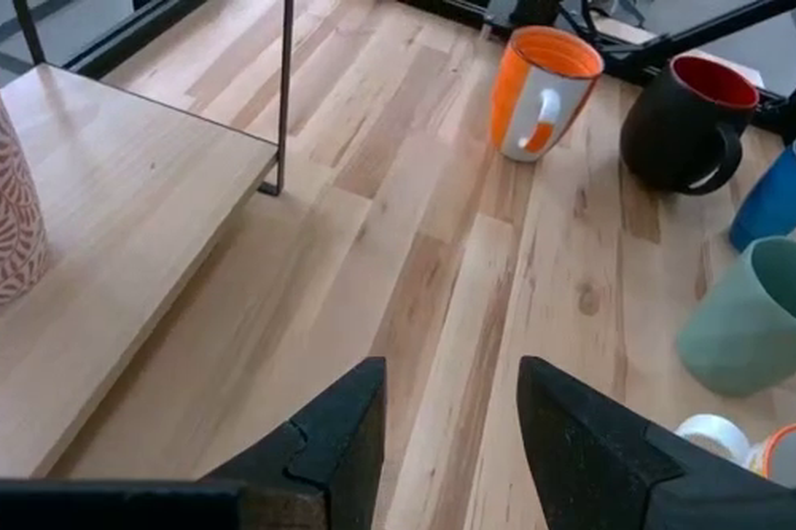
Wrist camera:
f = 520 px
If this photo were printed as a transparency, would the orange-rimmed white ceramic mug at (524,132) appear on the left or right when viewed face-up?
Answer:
right
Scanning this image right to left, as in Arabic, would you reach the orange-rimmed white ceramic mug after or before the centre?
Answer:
before
